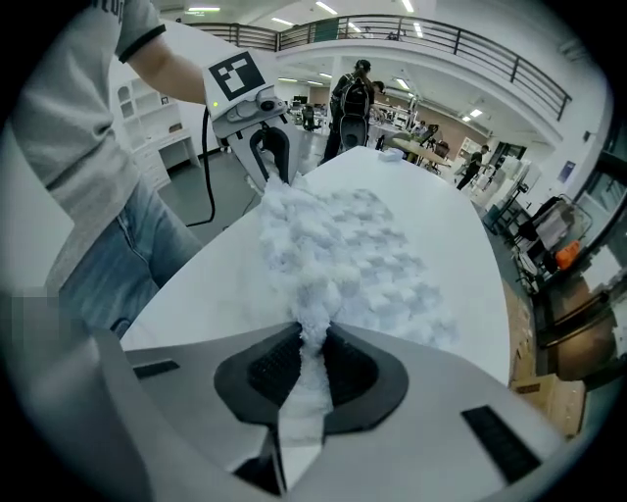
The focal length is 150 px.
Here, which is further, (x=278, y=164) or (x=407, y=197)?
(x=407, y=197)

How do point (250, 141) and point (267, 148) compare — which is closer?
point (250, 141)

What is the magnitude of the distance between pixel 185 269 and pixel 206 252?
0.139 ft

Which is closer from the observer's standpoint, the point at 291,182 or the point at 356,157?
the point at 291,182

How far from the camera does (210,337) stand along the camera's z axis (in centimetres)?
13.9

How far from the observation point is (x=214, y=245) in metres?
0.214

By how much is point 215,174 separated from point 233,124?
8.895 ft

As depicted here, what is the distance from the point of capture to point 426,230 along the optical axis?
11.17 inches

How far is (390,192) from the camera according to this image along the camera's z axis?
358 mm

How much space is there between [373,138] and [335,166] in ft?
8.015

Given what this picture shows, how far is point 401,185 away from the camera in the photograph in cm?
40.0

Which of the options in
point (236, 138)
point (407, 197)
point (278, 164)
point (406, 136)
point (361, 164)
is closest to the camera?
point (236, 138)

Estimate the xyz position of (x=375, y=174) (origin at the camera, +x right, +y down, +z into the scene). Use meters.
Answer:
(0.190, -0.242, 0.425)

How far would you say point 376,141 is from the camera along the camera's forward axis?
2.007m

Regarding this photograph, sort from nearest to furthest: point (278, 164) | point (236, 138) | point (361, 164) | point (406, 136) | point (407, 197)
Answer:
point (236, 138)
point (278, 164)
point (407, 197)
point (361, 164)
point (406, 136)

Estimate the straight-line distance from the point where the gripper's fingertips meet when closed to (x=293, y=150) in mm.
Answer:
215

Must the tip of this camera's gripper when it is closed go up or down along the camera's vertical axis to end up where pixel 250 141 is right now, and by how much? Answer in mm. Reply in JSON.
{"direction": "up", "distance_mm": 195}

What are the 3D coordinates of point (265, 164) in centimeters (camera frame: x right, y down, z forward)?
(-8.0, -13.2, 20.3)

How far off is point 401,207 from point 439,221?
4.78 inches

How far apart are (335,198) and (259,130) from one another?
0.191 m

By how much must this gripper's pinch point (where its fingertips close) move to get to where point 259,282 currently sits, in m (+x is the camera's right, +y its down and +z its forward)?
(-0.071, -0.008, 0.083)

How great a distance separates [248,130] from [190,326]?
0.871ft

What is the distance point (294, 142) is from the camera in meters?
0.186

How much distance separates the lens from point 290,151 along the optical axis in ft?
0.615

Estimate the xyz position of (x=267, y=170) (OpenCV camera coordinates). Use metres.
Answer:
(-0.072, -0.116, 0.196)

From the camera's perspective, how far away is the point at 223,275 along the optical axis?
0.189 metres

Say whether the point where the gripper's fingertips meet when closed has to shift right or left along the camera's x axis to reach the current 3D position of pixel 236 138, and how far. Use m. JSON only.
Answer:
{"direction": "left", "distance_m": 0.097}
